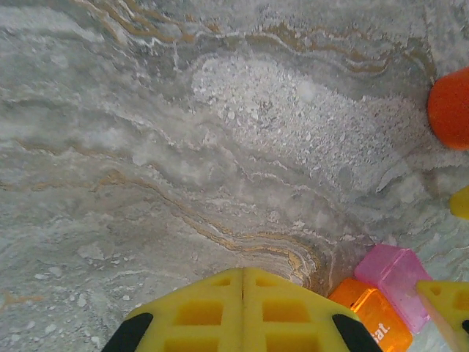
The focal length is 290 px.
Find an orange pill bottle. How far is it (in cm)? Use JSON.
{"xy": [451, 106], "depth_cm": 17.4}
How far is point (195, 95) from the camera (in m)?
0.145
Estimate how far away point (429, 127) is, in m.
0.190
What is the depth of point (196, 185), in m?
0.143
